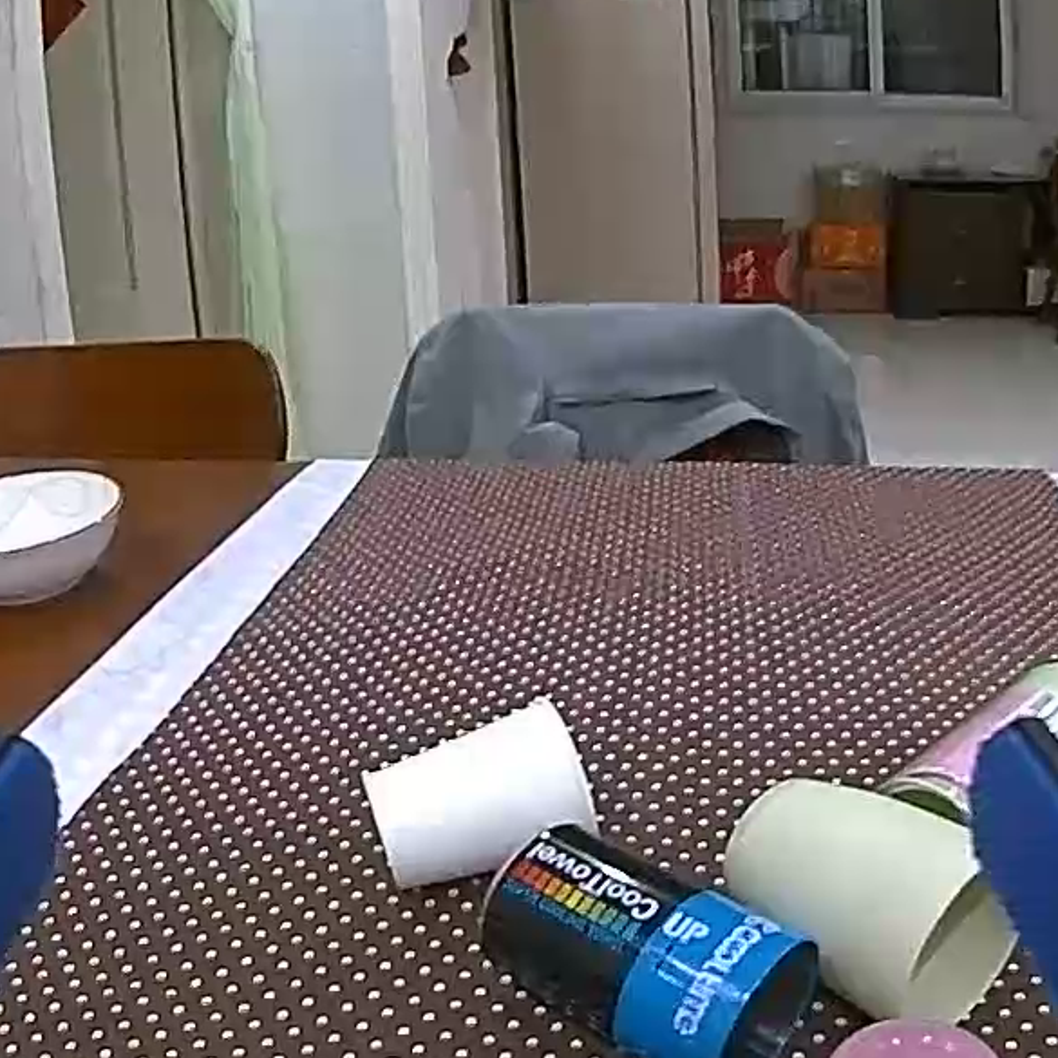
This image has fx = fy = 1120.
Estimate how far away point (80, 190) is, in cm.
250.9
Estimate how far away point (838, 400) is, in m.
1.17
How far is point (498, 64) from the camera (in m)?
3.85
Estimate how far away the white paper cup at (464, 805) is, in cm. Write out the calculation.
True span ~ 9.0 cm
Edge pixels: (380, 838), (579, 761)
Apparent span = sqrt((579 - 380)**2 + (838 - 761)**2) = 213 px
Depth = focal length * true span / apparent span = 1120 * 9.0 / 213 = 47.3 cm
